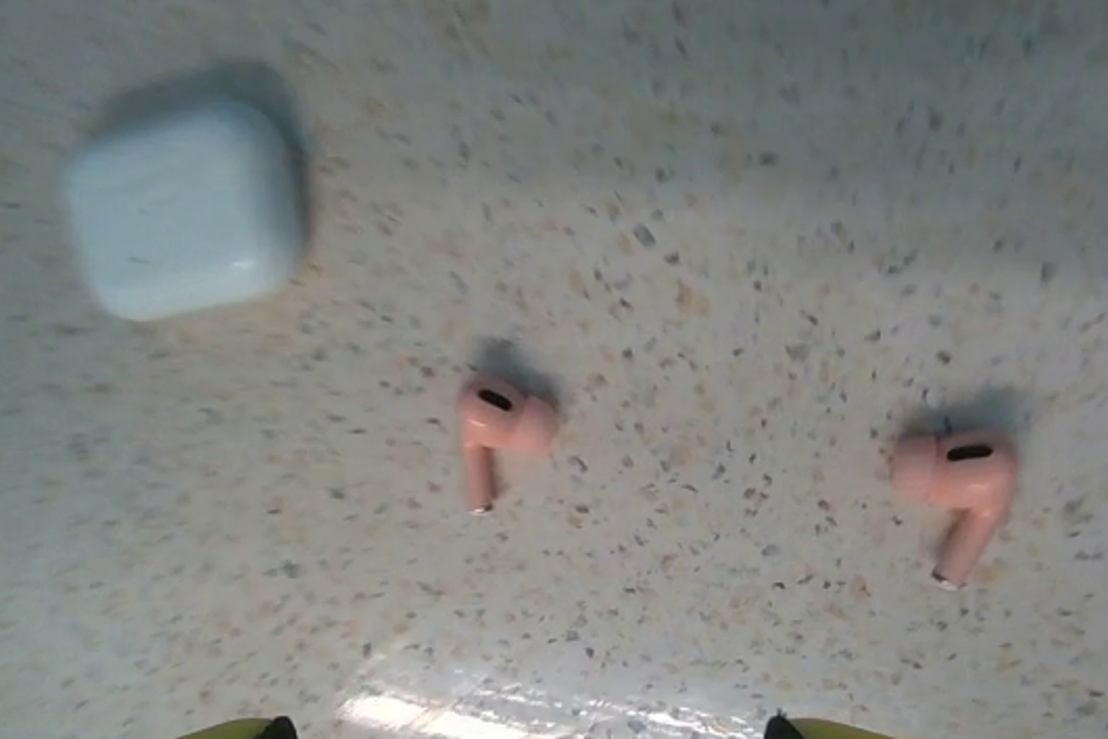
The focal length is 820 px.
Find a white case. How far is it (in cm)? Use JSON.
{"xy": [186, 209], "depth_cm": 18.2}
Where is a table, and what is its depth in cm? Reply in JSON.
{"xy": [723, 157], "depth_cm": 16.5}
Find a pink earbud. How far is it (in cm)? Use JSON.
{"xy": [499, 424], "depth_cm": 17.8}
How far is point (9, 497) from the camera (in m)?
0.241
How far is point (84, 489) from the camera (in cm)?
23.2
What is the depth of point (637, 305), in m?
0.176
